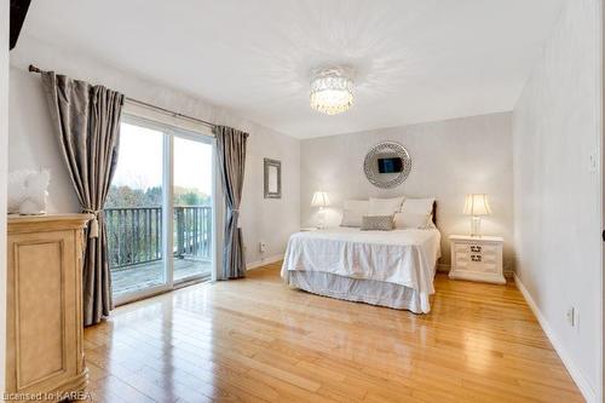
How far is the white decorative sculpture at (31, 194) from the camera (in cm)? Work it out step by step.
Endpoints: (29, 169), (29, 215)
Real span ≈ 24.6 cm
Span in pixels = 215 − 169 = 46 px
Focal length ≈ 290 px
Distance = focal length × real span ÷ span in pixels = 290 × 24.6 ÷ 46 = 155.1 cm
